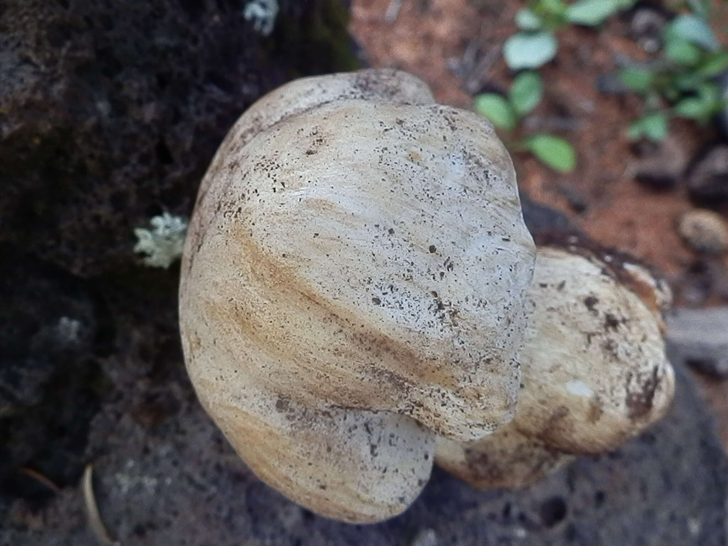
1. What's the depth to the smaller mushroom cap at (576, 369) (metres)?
0.208m.
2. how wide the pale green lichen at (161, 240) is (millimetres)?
14mm.
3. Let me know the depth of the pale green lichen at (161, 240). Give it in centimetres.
22.4cm.
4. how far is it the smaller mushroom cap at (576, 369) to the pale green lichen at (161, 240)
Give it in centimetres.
9.5cm.
